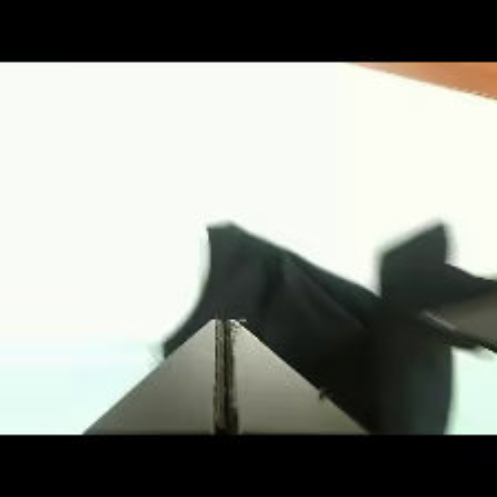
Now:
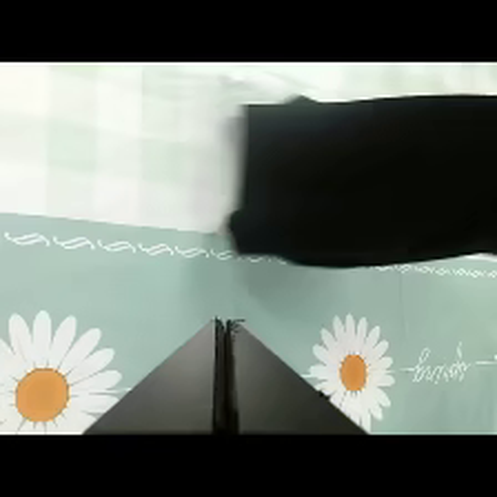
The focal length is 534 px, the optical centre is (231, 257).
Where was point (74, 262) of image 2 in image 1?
[140, 377]
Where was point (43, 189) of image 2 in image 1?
[114, 318]
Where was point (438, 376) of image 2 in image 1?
out of view
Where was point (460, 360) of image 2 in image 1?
out of view
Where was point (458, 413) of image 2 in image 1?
out of view
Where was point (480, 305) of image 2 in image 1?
out of view
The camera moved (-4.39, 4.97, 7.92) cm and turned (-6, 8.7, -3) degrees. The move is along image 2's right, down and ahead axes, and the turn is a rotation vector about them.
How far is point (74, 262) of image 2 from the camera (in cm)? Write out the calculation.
Same point in image 1: (140, 377)
Lens distortion: small
With the camera's turn undone = (140, 377) rotated by (6, -8.7, 3) degrees = (51, 316)
Shift in y = 316 - 262 = 54 px
Pixels from centre = 316 - 257 = 59 px
Depth = (focal length · move down - pixels from centre · move ahead) / shift = (534 · 4.97 - 59 · 7.92) / 54 = (2653.98 - 467.28) / 54 = 2186.7 / 54 = 40.5 cm
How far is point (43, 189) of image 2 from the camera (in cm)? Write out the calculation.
Same point in image 1: (114, 318)
Lens distortion: small
With the camera's turn undone = (114, 318) rotated by (6, -8.7, 3) degrees = (25, 255)
Shift in y = 255 - 189 = 66 px
Pixels from centre = 255 - 257 = -2 px
Depth = (focal length · move down - pixels from centre · move ahead) / shift = (534 · 4.97 - (-2) · 7.92) / 66 = (2653.98 - (-15.84)) / 66 = 2669.82 / 66 = 40.5 cm
